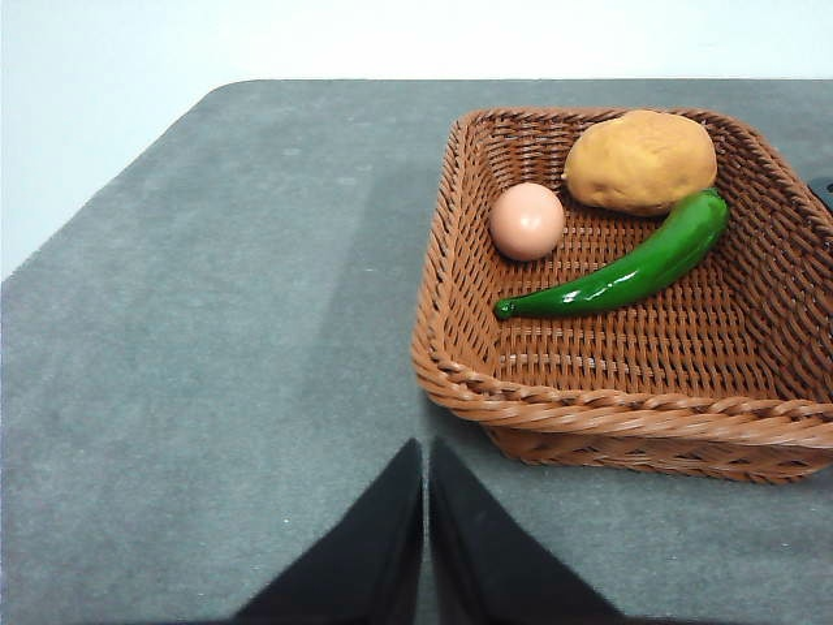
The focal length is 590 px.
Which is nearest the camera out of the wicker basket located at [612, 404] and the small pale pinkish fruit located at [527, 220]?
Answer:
The wicker basket.
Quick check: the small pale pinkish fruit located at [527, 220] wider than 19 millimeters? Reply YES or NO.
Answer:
YES.
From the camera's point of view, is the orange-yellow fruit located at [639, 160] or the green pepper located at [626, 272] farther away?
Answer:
The orange-yellow fruit.
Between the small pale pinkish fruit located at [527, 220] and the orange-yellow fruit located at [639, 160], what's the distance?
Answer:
8.5 centimeters.
